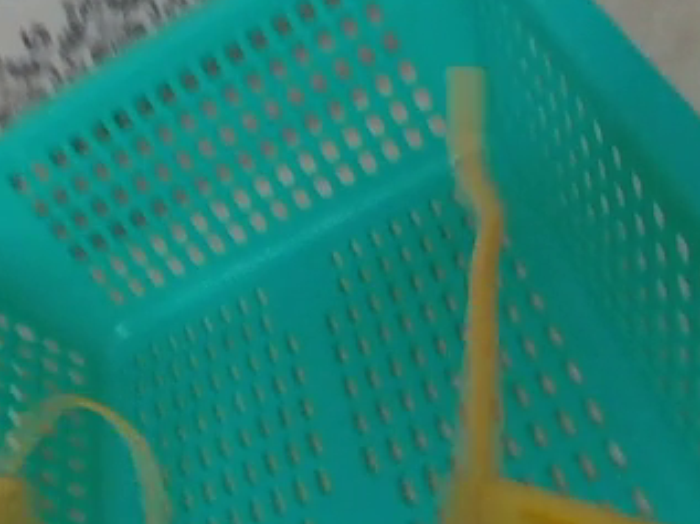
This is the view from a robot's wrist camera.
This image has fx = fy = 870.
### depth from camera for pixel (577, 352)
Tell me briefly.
It's roughly 0.289 metres from the lens.

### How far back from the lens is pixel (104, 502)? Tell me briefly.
Looks like 0.333 metres.

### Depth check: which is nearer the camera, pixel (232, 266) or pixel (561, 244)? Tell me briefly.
That would be pixel (561, 244).

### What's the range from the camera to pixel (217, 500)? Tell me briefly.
The camera is 0.317 metres from pixel (217, 500).

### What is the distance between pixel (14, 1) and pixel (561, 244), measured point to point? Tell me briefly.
That's roughly 0.264 metres.

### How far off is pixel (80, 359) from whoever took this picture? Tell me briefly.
That's 0.369 metres.

